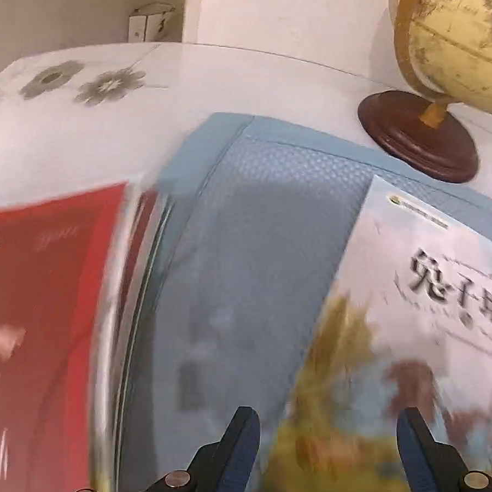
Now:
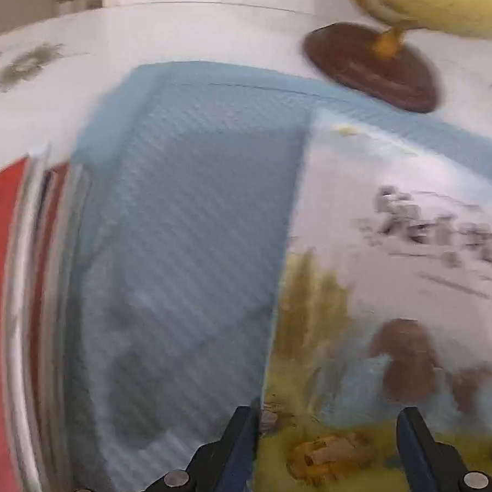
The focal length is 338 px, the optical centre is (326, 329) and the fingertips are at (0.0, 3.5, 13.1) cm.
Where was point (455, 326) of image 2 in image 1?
[460, 373]
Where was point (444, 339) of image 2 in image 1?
[448, 383]
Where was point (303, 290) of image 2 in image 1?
[336, 324]
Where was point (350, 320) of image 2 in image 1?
[371, 355]
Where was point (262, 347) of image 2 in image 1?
[295, 366]
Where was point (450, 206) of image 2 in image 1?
[469, 274]
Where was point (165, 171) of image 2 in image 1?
[234, 213]
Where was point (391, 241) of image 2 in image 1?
[415, 296]
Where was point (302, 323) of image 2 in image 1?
[331, 352]
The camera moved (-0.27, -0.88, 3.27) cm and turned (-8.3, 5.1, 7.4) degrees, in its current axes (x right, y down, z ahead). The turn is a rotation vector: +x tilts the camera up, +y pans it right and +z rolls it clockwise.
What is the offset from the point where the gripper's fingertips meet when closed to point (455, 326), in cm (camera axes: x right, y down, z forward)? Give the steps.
Match in image 1: (460, 373)
Lens distortion: small
With the camera's turn undone = (460, 373) rotated by (8.3, -5.1, -7.4) degrees = (427, 308)
Disparity in x = 427 - 455 = -28 px
Pixels from centre = 427 - 326 = 101 px
Depth = (focal length * move right - pixels from centre * move ahead) / disparity = (338 * (-0.27) - 101 * 3.27) / (-28) = (-91.26 - 330.27) / (-28) = -421.53 / (-28) = 15.1 cm
Right of the camera: about 6.1 cm
Down from the camera: about -0.2 cm
Offset = (right, down, depth) - fingertips = (6.1, -0.2, 15.1) - (0.0, 3.5, 13.1) = (6.1, -3.7, 2.0) cm
Would closing now pinch that exact spot? no
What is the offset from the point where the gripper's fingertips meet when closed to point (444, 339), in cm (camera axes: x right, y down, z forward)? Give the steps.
Match in image 1: (448, 383)
Lens distortion: too large to triangulate
Estimated depth: about 15.1 cm
Right of the camera: about 5.5 cm
Down from the camera: about 0.5 cm
Offset = (right, down, depth) - fingertips = (5.5, 0.5, 15.1) - (0.0, 3.5, 13.1) = (5.5, -3.0, 2.0) cm
Would closing now pinch that exact spot? no
